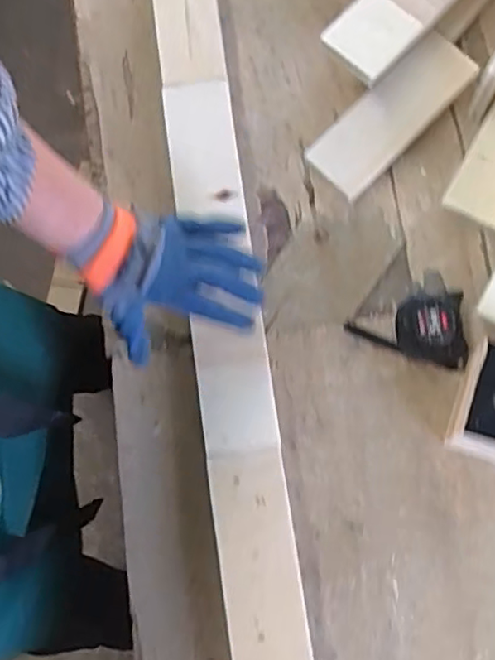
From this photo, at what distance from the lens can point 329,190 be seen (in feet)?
2.178

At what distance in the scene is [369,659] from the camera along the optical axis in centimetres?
53.0

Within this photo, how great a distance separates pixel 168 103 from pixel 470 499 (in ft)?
1.743

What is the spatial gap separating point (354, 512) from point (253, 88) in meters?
0.487

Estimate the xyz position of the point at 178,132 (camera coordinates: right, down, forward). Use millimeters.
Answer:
(-73, -213, 705)

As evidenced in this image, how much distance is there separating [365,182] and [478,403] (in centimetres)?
26.9

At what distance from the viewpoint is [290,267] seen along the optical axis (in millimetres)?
652

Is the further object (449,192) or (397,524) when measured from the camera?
(449,192)

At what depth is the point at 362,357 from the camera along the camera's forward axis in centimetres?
61.1

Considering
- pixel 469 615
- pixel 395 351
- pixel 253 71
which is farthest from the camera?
pixel 253 71

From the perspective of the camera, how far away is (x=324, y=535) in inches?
22.35

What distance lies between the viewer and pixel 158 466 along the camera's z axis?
61.8cm

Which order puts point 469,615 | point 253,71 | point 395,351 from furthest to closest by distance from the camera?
point 253,71
point 395,351
point 469,615

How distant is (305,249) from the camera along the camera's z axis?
0.656 metres

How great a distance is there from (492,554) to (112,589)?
626 mm

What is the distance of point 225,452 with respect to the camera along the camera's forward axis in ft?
1.871

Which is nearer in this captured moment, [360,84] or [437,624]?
[437,624]

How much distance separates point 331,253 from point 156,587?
0.382 metres

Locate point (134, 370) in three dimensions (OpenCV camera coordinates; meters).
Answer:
(-0.114, 0.047, 0.638)

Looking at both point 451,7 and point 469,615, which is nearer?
point 469,615

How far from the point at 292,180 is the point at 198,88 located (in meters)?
0.146

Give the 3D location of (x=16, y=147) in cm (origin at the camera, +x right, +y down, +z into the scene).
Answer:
(-16.5, -12.7, 46.6)

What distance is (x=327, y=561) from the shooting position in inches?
22.08
